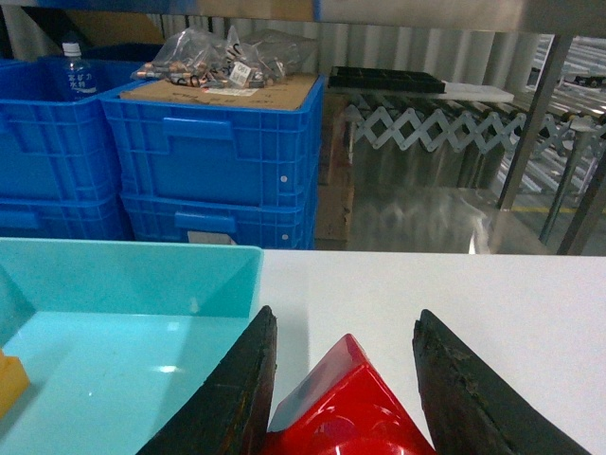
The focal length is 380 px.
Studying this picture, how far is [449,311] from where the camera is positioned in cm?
50.9

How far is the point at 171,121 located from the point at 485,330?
1.708 ft

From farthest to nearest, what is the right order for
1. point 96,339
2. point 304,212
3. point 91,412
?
point 304,212 > point 96,339 > point 91,412

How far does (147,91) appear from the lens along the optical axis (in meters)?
0.642

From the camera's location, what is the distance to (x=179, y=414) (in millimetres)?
66

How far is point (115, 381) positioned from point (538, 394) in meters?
0.439

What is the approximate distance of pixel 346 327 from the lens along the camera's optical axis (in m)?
0.468

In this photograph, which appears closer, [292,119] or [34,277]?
[34,277]

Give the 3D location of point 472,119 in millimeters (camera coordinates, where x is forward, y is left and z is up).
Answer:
(1484, -649, 461)

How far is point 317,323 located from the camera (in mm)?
468

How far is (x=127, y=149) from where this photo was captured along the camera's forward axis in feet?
1.982

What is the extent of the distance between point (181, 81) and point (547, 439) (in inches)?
31.61

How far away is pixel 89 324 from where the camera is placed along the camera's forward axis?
0.443 metres

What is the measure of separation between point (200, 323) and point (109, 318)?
0.110m

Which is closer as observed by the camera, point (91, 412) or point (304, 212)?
point (91, 412)

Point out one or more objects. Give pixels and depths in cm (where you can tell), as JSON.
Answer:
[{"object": "red block", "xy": [355, 409], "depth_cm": 7.6}, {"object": "blue box", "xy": [142, 274]}, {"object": "steel shelf", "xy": [536, 118], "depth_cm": 121.6}, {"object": "folding lattice conveyor", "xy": [445, 129], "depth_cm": 149.2}]

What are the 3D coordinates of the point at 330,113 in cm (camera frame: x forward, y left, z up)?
(96.7, -5.9, 31.6)

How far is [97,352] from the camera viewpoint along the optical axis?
0.410 m
